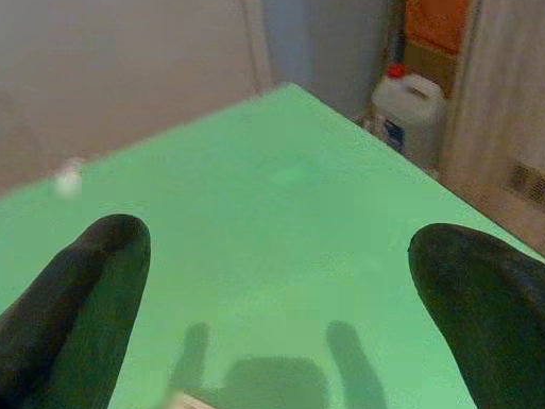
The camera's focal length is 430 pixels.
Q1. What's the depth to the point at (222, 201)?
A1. 13.2 inches.

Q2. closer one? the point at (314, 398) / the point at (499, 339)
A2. The point at (499, 339).

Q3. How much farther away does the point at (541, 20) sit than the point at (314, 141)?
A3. 9.5 inches.

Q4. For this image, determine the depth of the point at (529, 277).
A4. 2.8 inches.

